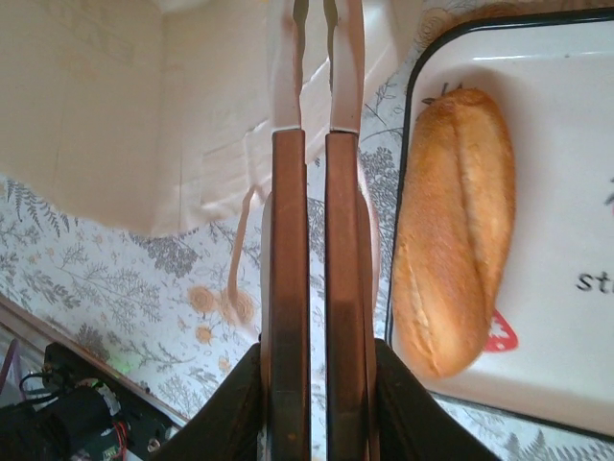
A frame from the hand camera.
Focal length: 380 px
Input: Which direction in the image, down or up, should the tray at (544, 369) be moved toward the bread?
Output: up
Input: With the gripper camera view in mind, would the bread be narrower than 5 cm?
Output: No.
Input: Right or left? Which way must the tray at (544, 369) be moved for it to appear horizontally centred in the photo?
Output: left
